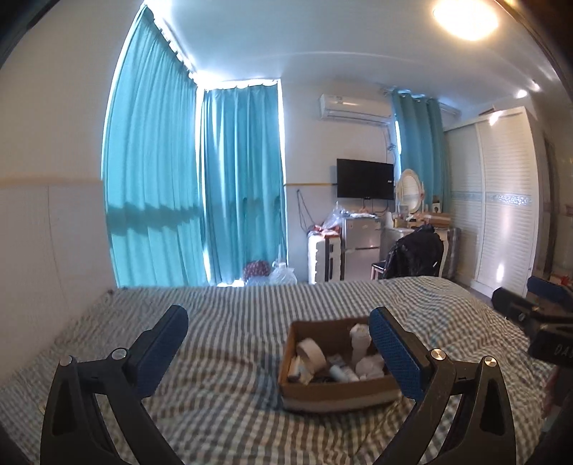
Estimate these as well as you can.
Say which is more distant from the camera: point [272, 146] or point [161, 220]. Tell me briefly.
point [272, 146]
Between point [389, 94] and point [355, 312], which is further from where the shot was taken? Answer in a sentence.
Point [389, 94] is more distant.
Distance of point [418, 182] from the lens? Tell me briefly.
Somewhere near 2.22m.
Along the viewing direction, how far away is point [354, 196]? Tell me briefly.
2.30m, roughly.
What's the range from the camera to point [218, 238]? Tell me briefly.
2.47m, roughly.
